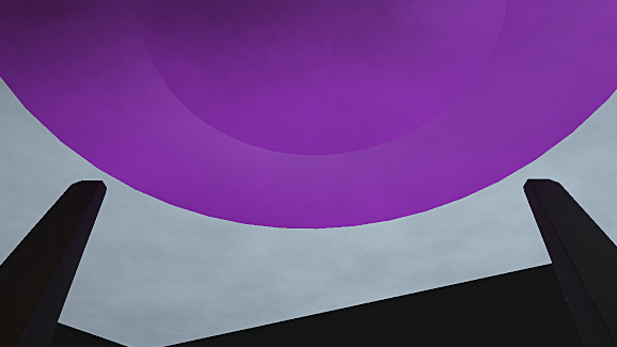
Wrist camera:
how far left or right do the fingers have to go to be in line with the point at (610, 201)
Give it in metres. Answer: 0.181 meters right
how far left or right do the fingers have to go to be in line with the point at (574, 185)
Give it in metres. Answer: 0.151 meters right
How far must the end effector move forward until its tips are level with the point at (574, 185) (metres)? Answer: approx. 0.080 meters
